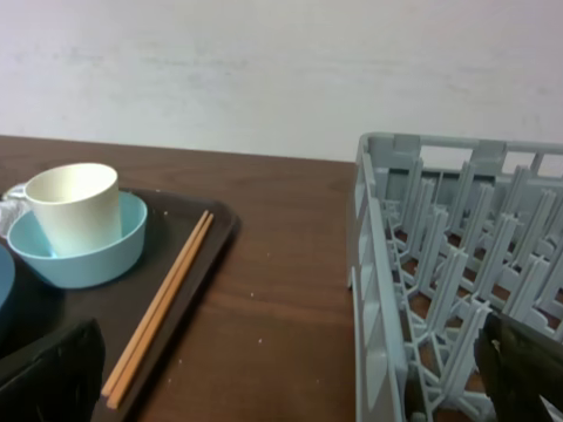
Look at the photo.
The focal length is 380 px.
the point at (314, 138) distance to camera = 24 in
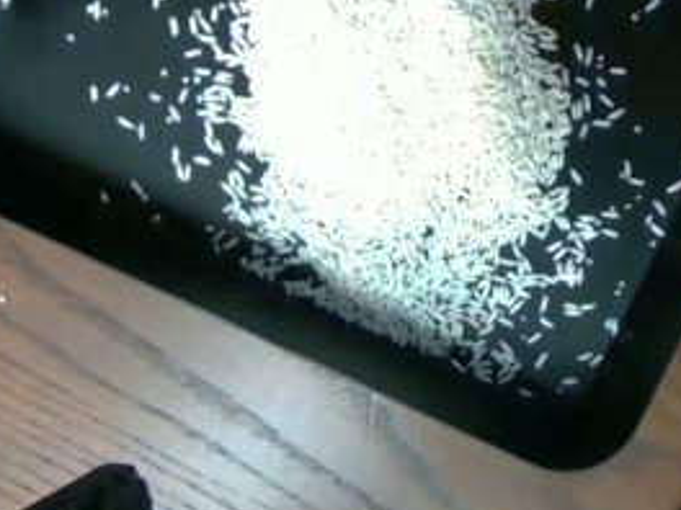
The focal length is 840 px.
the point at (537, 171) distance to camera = 12 in
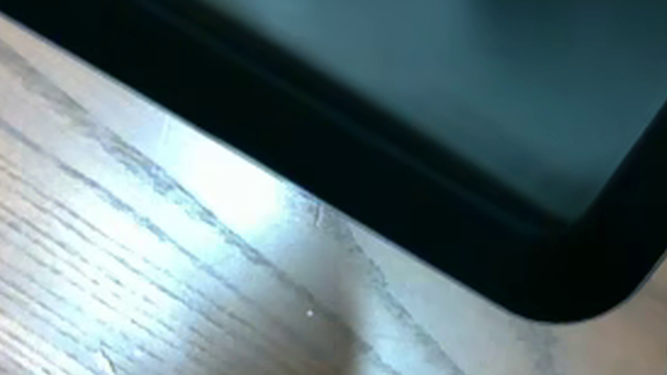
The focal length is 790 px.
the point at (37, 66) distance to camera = 10 in
